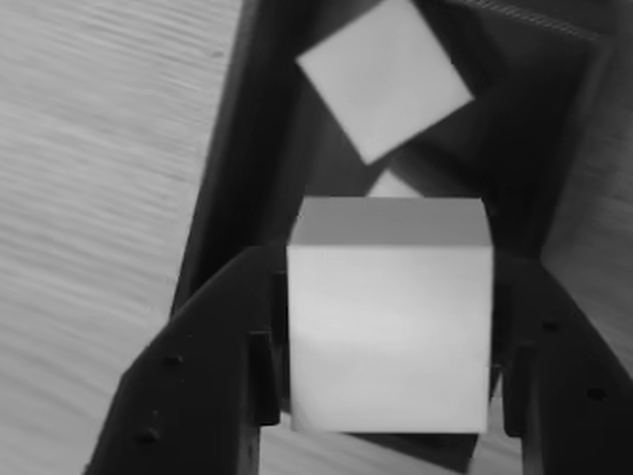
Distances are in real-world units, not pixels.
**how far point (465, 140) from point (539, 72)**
about 1.8 cm

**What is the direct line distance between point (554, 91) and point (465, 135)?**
about 1.8 cm

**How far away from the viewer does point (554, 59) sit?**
about 14.6 cm

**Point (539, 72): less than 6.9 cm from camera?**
no

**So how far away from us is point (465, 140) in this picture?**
about 15.4 cm

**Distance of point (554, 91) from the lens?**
about 14.8 cm

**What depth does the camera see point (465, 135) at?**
about 15.4 cm

